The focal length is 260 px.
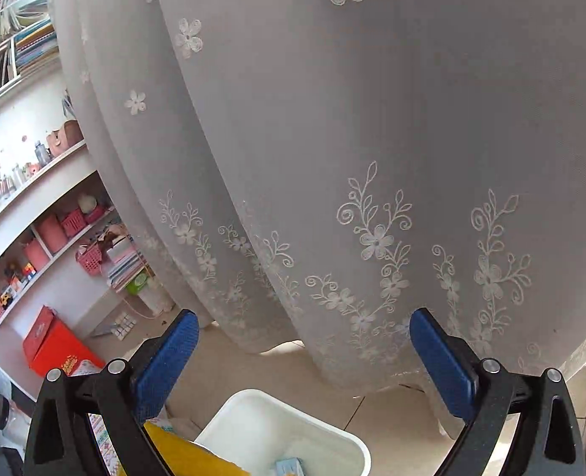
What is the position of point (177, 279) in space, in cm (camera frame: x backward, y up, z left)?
(-68.9, -11.7, 33.2)

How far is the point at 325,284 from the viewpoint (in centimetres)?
27.4

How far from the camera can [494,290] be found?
0.524 ft

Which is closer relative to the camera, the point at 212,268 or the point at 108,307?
the point at 212,268

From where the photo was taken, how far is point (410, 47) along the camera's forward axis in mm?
138

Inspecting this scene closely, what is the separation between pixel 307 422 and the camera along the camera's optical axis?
26.8 centimetres

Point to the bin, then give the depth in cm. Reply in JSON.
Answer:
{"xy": [347, 442], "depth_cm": 23.5}

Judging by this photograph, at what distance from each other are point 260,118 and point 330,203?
95 millimetres

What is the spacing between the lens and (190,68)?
168 mm

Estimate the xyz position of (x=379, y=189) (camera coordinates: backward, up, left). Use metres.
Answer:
(-0.223, 0.044, -0.078)

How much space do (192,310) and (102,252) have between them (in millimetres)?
456

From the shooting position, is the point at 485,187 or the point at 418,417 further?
the point at 418,417

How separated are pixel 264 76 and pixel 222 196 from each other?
0.263 metres

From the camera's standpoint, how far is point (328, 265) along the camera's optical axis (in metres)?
0.261

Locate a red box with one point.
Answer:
(57,349)

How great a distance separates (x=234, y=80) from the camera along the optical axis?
0.174m

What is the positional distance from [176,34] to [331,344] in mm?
400

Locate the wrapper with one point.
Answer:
(204, 471)

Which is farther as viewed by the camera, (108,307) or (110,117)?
(108,307)

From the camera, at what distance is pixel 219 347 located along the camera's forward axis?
2.419 ft
